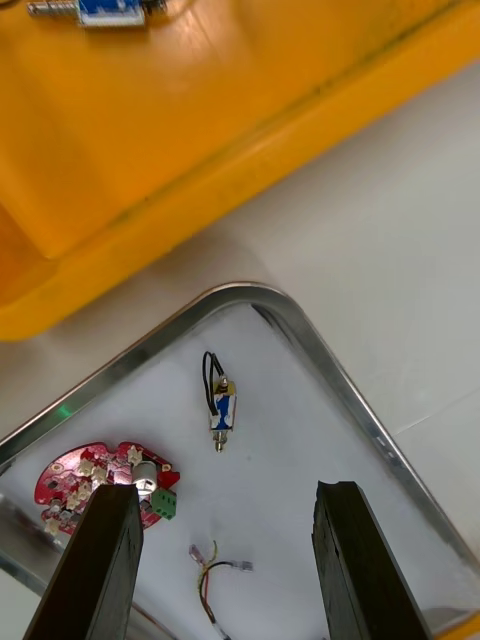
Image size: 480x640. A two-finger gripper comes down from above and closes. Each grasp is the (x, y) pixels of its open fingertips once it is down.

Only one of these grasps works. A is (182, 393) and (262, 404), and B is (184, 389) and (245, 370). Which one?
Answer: A

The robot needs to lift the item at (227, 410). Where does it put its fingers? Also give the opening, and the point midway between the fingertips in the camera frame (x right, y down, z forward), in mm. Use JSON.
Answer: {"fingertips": [[191, 412], [249, 410]], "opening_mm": 38, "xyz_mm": [-6, 65, 254]}

